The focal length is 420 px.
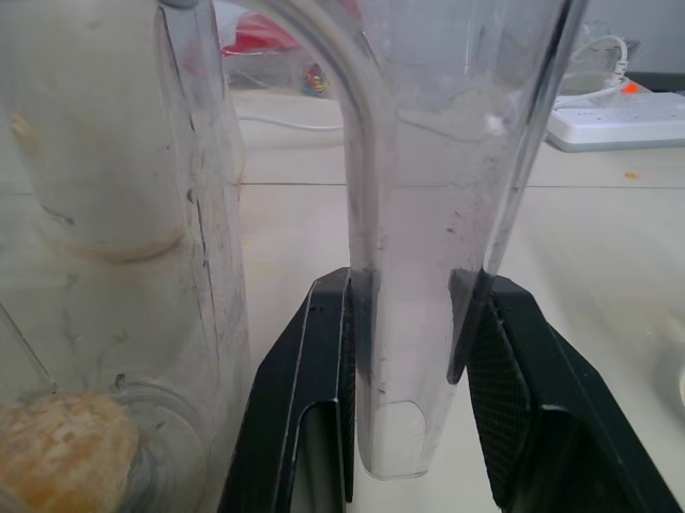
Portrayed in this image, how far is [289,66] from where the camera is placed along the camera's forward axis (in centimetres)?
49.2

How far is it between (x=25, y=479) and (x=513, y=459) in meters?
0.103

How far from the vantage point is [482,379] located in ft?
0.245

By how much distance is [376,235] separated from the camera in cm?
6.7

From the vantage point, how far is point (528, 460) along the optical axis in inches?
2.41

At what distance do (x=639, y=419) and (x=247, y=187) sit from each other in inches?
9.96

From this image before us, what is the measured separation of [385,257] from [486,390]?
2.9cm

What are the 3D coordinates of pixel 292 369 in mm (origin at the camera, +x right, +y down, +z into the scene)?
(-7, 17, 63)

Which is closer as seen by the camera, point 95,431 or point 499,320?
point 499,320

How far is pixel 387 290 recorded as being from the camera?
0.233ft

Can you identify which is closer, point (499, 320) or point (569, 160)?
point (499, 320)

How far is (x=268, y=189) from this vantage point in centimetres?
29.7

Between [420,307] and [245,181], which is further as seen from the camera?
[245,181]

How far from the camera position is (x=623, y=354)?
0.198 meters

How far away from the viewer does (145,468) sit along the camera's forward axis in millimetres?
124

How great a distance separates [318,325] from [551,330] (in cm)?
3.7

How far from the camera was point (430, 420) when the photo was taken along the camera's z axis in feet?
0.307

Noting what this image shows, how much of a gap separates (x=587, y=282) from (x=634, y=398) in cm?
7.5

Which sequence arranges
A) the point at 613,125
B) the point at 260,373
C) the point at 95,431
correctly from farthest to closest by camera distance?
the point at 613,125 > the point at 95,431 > the point at 260,373

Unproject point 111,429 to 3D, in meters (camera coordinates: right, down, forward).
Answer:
(-0.058, 0.044, 0.106)

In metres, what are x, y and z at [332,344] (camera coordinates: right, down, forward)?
(-0.001, 0.014, 0.066)

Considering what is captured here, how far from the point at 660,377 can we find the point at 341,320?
7.54 inches

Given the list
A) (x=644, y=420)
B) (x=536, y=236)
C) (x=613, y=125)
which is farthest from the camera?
(x=613, y=125)
